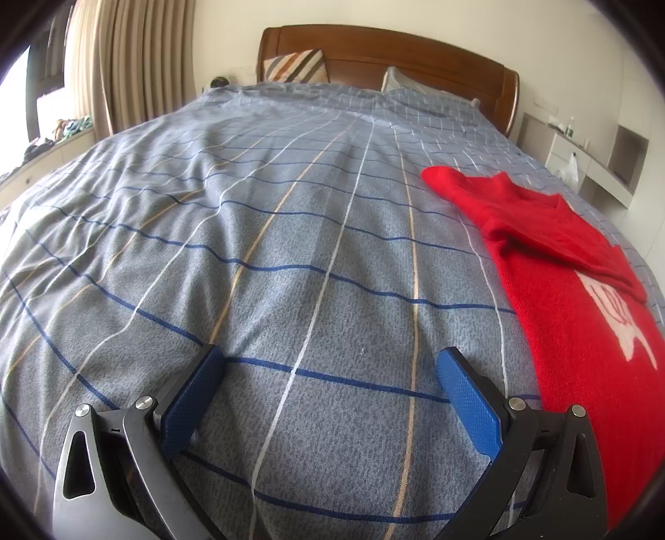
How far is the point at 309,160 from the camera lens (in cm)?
25.2

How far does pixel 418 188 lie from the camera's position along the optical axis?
9.26 inches

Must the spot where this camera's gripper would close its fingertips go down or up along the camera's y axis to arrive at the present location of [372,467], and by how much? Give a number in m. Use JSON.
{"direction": "down", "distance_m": 0.027}

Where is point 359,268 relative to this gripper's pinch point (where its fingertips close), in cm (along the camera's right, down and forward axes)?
(1.7, -3.9, 0.5)

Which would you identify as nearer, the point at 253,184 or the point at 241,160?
the point at 253,184

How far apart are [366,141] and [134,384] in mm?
407

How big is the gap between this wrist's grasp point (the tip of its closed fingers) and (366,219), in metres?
0.091

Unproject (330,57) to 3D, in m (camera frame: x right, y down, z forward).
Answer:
(0.007, -1.420, 1.224)

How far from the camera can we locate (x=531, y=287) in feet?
0.415

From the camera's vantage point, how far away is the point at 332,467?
0.212 ft

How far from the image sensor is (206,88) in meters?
1.358

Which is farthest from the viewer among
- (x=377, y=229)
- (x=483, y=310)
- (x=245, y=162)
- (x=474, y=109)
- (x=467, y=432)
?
(x=474, y=109)

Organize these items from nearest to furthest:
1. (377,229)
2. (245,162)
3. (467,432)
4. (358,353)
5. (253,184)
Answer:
(467,432) < (358,353) < (377,229) < (253,184) < (245,162)

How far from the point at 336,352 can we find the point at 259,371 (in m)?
0.030

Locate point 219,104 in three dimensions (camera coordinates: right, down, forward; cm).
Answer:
(-41.2, -64.0, 73.7)

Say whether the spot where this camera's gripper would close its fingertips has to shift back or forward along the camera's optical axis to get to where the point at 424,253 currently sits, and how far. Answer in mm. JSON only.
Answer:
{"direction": "forward", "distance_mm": 22}

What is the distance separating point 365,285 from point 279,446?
0.276ft

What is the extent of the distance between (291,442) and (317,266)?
85mm

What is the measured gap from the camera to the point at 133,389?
0.072 m

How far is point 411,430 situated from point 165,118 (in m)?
0.812

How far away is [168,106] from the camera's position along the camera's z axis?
1414mm

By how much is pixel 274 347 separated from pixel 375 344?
4.1 centimetres

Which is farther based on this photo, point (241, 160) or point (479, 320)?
point (241, 160)

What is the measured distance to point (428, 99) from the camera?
1.074m

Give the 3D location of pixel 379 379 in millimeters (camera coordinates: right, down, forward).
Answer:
(19, 39, 90)

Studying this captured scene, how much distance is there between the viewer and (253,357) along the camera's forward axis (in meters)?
0.092

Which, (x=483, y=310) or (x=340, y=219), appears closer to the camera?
(x=483, y=310)
